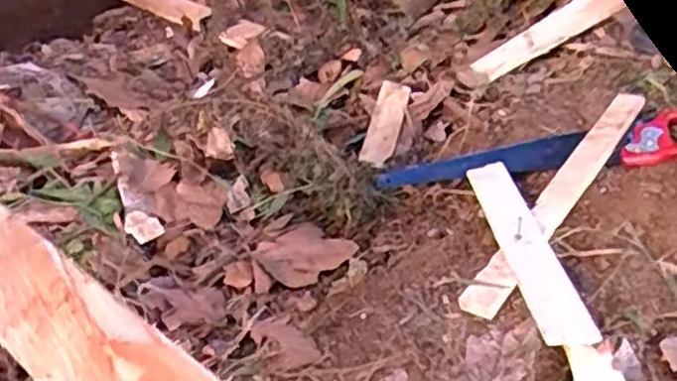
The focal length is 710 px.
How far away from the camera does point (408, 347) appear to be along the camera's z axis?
0.755 metres

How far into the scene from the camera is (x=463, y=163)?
1049mm

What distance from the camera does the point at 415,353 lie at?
2.461ft

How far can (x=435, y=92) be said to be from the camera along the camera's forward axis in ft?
4.251

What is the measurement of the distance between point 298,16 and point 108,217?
86.0 centimetres

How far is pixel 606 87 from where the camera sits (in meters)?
1.182

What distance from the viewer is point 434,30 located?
1560 mm

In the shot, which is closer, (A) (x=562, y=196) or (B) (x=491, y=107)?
(A) (x=562, y=196)

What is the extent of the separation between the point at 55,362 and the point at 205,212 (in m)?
0.563

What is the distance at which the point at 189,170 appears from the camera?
1.150m

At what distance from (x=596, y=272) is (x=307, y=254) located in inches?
15.53

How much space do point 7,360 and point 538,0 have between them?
1.222 meters

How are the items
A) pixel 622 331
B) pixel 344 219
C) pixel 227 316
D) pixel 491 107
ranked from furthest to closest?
pixel 491 107 > pixel 344 219 > pixel 227 316 > pixel 622 331

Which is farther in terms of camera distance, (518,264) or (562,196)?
(562,196)

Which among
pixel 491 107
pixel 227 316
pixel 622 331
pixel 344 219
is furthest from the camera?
pixel 491 107

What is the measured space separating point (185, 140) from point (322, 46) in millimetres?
436

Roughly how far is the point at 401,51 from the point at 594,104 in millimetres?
474

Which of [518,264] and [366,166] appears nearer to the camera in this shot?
[518,264]

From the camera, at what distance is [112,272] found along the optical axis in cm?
94.2

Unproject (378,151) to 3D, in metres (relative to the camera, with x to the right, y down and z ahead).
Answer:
(0.068, -0.066, 1.201)

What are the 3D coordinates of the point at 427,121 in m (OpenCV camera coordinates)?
(0.159, -0.124, 1.273)

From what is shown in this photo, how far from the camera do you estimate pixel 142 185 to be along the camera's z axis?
44.19 inches

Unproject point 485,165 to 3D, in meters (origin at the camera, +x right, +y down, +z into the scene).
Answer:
(0.209, -0.036, 1.005)
